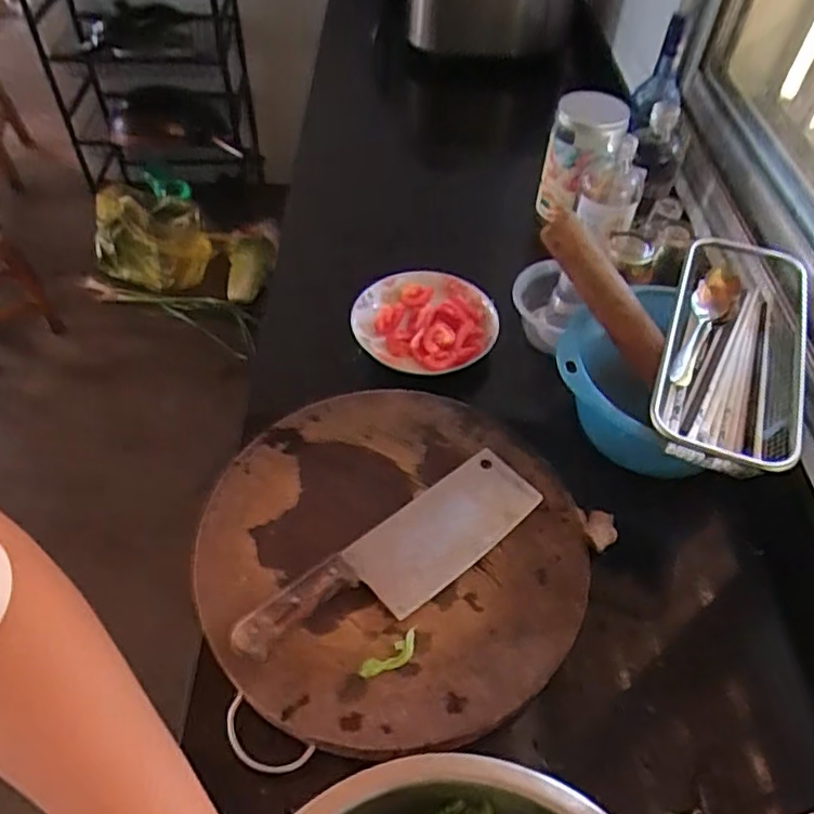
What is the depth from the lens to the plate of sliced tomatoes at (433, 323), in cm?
81.8
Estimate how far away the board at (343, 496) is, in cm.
60.3
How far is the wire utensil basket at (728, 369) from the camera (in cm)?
63.8
